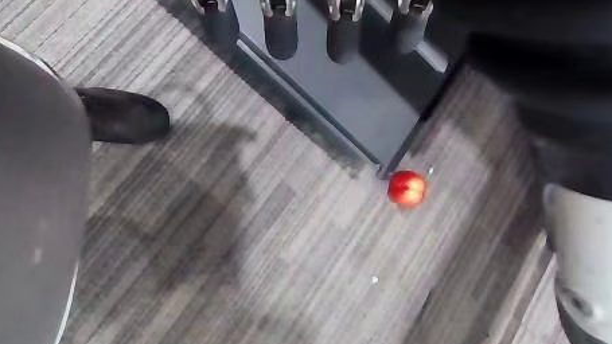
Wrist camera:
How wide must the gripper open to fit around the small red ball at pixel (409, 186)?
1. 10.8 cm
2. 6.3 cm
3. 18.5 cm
2
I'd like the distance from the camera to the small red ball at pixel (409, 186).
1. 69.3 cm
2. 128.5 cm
1
